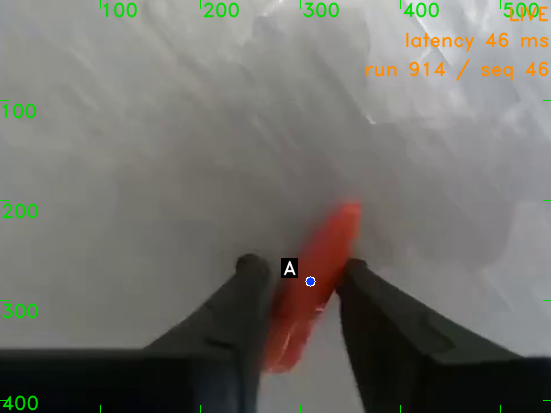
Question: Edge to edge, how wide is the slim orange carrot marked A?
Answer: around 1.3 centimeters

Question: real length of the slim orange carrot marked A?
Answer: around 5.3 centimeters

